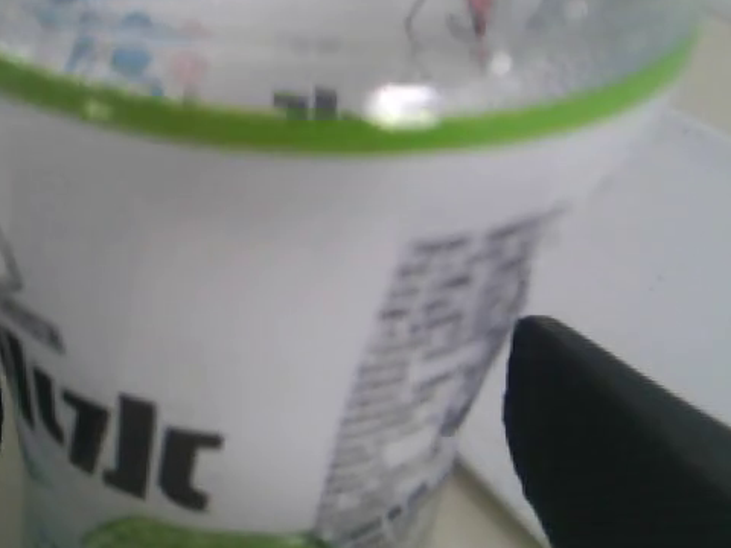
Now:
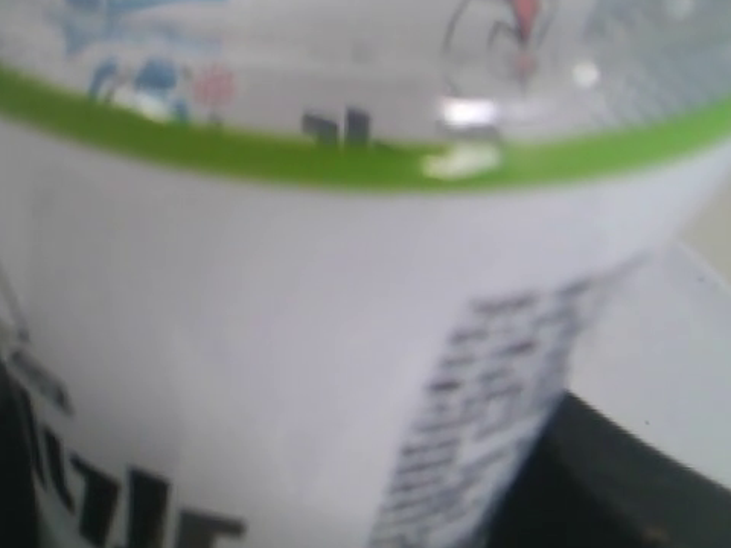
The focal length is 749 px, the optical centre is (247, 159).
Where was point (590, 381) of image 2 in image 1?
[604, 265]
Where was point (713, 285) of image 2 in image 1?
[711, 140]
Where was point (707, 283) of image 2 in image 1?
[705, 140]
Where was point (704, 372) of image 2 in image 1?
[720, 224]
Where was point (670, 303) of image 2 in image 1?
[671, 169]
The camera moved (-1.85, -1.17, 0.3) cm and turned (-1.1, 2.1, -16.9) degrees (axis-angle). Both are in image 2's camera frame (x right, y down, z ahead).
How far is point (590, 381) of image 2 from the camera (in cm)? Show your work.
Same point in image 1: (604, 265)
Lens distortion: small
With the camera's turn undone = (604, 265) rotated by (1.1, -2.1, 16.9) degrees = (527, 342)
Disparity in x = 527 − 590 = -63 px
Pixels from centre = 527 − 247 = 280 px
Depth = (focal length × move right − pixels from centre × move ahead) / disparity = (749 × (-1.85) − 280 × 0.3) / (-63) = (-1385.65 − 84) / (-63) = -1469.65 / (-63) = 23.3 cm
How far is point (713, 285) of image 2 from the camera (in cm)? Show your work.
Same point in image 1: (711, 140)
Lens distortion: small
With the camera's turn undone = (711, 140) rotated by (1.1, -2.1, 16.9) degrees = (662, 255)
Disparity in x = 662 − 713 = -51 px
Pixels from centre = 662 − 247 = 415 px
Depth = (focal length × move right − pixels from centre × move ahead) / disparity = (749 × (-1.85) − 415 × 0.3) / (-51) = (-1385.65 − 124.5) / (-51) = -1510.15 / (-51) = 29.6 cm
